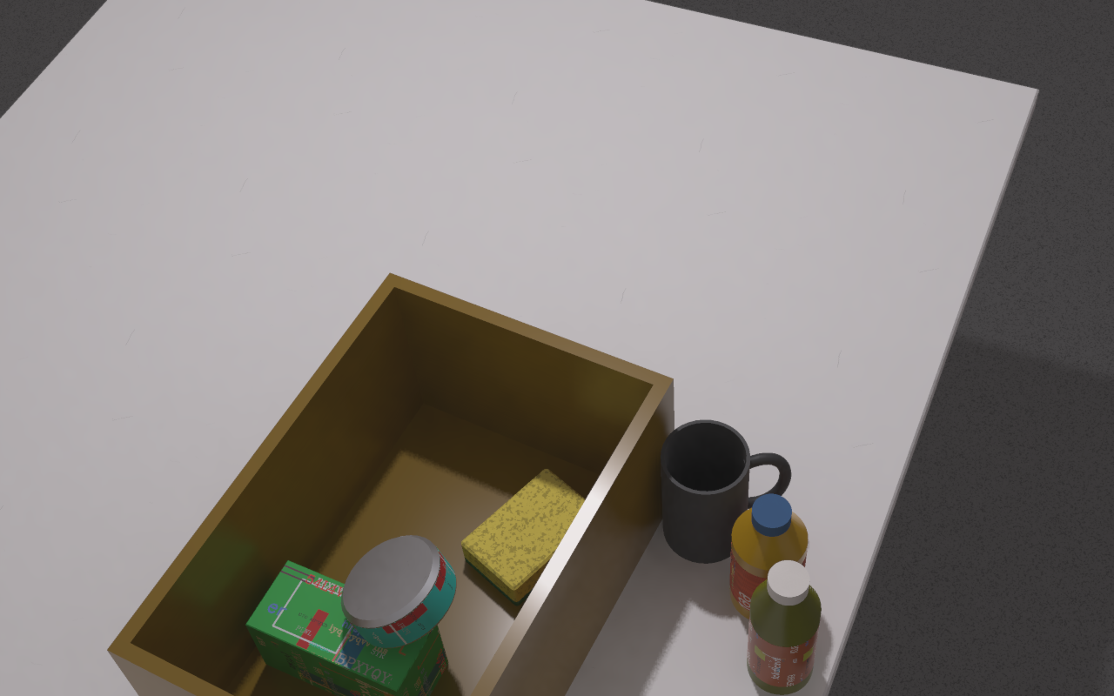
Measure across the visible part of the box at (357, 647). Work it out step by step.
Real size ≈ 15.2 cm
Edge pixels: (259, 604), (437, 682)
Size in the image = sqrt((437 - 259)^2 + (682 - 604)^2) = 194 px
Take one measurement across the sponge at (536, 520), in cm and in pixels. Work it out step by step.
Real size ≈ 10.5 cm
Edge pixels: (485, 579), (568, 486)
Size in the image = sqrt((568 - 485)^2 + (579 - 486)^2) = 125 px
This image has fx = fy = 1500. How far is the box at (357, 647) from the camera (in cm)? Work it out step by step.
Depth = focal length * real size / size in the image = 1500 * 15.2 / 194 = 117.5 cm
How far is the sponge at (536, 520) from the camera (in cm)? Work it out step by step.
Depth = focal length * real size / size in the image = 1500 * 10.5 / 125 = 126.0 cm
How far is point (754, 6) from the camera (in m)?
2.62
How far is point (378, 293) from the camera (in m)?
1.23
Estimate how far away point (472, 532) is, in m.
1.25
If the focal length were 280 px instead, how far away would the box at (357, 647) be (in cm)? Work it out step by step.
Depth = focal length * real size / size in the image = 280 * 15.2 / 194 = 21.9 cm
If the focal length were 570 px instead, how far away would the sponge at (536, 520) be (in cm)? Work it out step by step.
Depth = focal length * real size / size in the image = 570 * 10.5 / 125 = 47.9 cm
